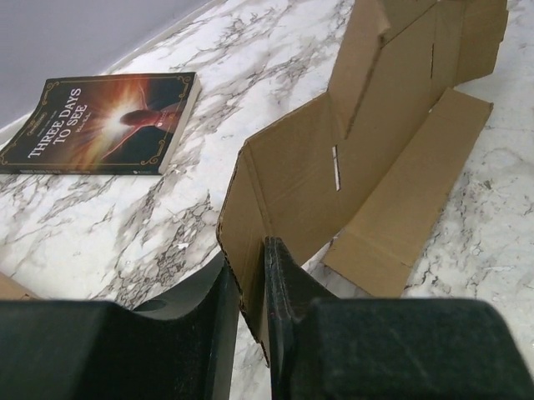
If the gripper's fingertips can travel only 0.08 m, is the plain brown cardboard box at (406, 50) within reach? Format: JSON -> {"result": false}
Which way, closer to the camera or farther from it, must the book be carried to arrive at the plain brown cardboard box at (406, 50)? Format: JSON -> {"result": "closer"}
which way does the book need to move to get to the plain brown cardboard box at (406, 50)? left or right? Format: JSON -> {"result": "right"}
